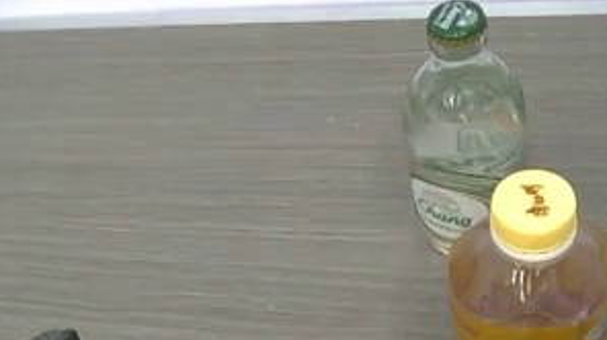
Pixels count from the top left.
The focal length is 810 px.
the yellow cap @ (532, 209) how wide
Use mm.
29 millimetres
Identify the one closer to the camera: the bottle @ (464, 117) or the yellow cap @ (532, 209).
the yellow cap
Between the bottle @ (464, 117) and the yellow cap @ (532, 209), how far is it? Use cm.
12.7 centimetres
